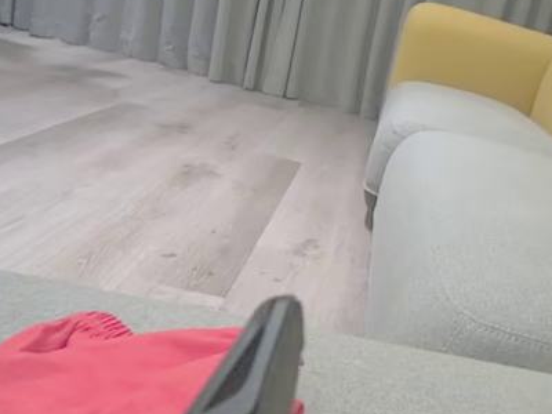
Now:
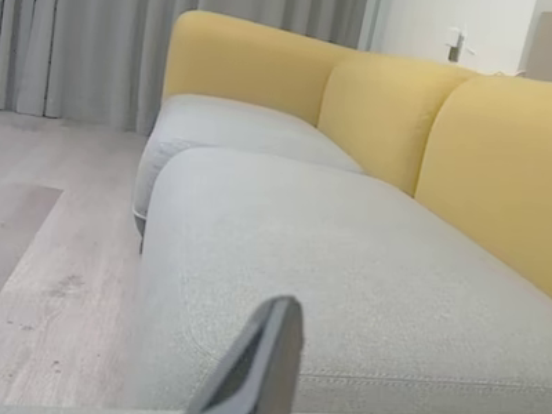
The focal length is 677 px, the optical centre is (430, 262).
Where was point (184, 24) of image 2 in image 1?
[415, 15]
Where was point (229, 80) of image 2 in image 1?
[452, 69]
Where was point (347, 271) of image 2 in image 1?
out of view
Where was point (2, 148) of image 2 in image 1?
[251, 122]
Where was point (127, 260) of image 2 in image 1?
[355, 229]
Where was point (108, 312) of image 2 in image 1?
[340, 274]
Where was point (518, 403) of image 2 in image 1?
out of view
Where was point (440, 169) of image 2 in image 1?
out of view
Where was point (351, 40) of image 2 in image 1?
out of view
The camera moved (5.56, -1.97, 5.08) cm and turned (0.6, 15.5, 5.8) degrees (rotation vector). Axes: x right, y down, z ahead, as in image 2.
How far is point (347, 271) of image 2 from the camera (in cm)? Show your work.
Match in image 1: out of view, so can't triangulate
Estimated depth ≈ 81.2 cm
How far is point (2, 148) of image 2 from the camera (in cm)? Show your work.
Match in image 1: (251, 122)
Lens distortion: too large to triangulate
Estimated depth ≈ 241.5 cm
